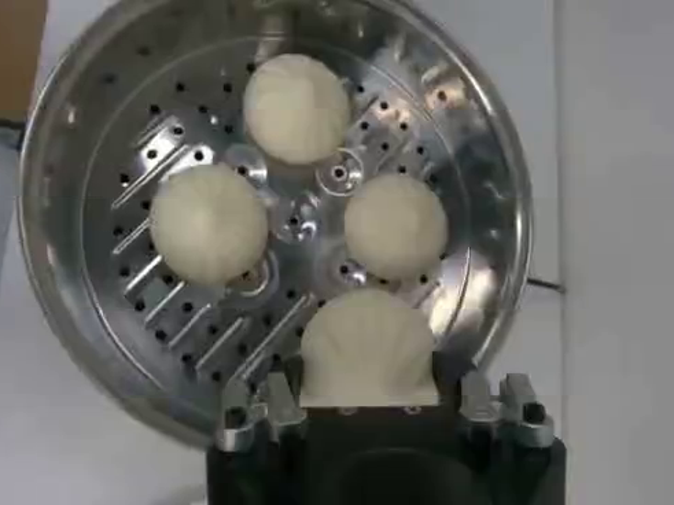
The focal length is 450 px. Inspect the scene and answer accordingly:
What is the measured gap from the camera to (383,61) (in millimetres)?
340

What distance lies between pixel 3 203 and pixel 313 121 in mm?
855

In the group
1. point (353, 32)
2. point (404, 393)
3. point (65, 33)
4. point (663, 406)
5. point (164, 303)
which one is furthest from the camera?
point (65, 33)

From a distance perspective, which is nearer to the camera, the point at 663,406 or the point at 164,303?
the point at 164,303

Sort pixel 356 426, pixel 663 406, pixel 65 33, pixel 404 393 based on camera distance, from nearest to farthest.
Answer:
1. pixel 356 426
2. pixel 404 393
3. pixel 663 406
4. pixel 65 33

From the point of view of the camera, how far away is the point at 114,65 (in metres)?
0.270

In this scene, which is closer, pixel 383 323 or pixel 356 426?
pixel 356 426

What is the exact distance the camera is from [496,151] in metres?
0.294

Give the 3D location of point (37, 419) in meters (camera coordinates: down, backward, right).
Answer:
(0.150, -0.403, -0.270)

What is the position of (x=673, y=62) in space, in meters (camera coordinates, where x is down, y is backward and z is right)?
(-0.183, -0.420, 0.323)

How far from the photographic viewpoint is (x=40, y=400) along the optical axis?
0.406 metres

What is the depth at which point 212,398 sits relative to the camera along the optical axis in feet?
0.945

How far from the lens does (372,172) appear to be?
13.57 inches

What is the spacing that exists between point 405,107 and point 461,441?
0.286m

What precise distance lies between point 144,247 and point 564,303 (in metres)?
0.465

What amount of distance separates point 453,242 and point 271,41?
0.667 feet

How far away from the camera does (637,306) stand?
431 mm

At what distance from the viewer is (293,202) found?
32.8 centimetres

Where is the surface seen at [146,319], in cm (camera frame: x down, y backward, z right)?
(4.3, -29.3, -12.4)

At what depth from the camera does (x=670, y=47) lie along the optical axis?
426 millimetres

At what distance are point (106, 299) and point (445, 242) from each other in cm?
22.6

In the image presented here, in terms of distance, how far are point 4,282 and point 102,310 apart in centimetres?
21.2

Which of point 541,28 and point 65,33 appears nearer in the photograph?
point 65,33
